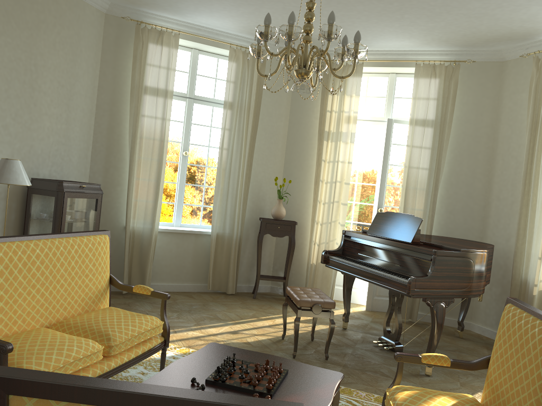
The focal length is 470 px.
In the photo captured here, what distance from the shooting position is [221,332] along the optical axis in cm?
487

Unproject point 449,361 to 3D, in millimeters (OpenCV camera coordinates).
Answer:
(976, 869, 2572)

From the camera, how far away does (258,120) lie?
6.58 metres

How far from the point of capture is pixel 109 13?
5.85 meters

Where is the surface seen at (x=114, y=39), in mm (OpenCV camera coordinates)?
(-1966, -2059, 5900)

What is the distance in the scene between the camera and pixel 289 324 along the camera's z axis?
546 centimetres

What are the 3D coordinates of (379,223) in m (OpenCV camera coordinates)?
(1.18, 0.23, 5.07)

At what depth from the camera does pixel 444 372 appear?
14.4 ft

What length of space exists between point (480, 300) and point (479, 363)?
3.08 metres

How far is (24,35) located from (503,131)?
5623 millimetres

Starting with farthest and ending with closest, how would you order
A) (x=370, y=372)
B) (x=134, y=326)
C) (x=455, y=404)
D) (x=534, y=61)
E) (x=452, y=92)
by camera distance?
(x=452, y=92), (x=534, y=61), (x=370, y=372), (x=134, y=326), (x=455, y=404)

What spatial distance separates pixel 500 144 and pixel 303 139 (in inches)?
103

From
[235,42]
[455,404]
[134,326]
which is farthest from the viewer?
[235,42]

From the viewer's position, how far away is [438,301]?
4222 millimetres

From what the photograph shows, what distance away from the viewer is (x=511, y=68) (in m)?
5.90

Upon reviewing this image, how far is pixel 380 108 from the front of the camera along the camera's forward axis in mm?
6847

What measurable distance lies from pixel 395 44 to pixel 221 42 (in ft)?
7.53

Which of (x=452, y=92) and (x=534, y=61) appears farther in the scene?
(x=452, y=92)

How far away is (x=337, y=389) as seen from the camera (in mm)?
2705

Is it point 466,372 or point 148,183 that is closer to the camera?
point 466,372

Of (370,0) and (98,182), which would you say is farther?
(98,182)

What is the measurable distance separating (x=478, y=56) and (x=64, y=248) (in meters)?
5.48

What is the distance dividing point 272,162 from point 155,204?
1.86 m
